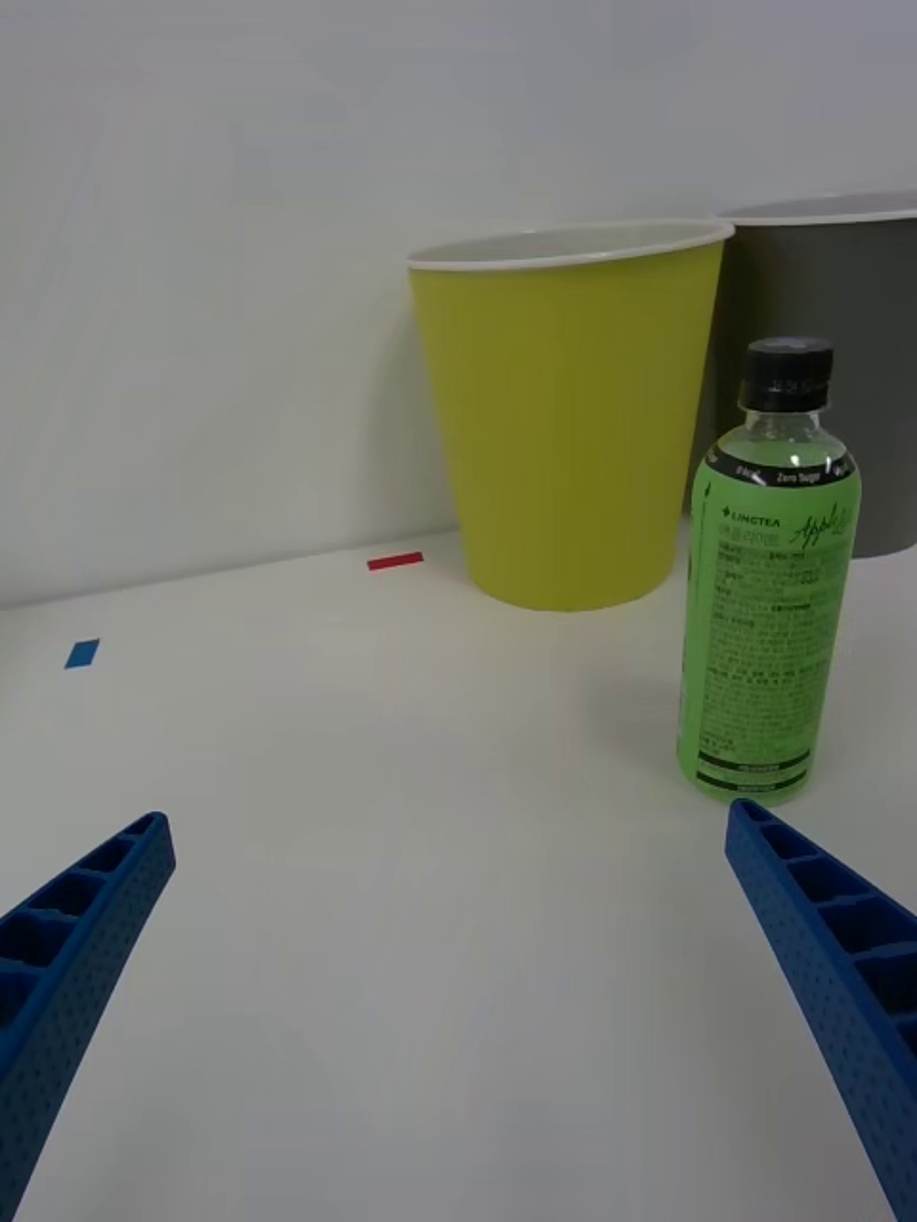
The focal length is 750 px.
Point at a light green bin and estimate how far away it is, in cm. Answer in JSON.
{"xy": [572, 411], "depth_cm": 44.2}
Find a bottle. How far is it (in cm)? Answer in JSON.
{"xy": [767, 594], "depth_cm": 29.4}
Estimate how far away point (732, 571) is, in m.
0.296
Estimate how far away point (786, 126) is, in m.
0.561
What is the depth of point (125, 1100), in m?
0.258
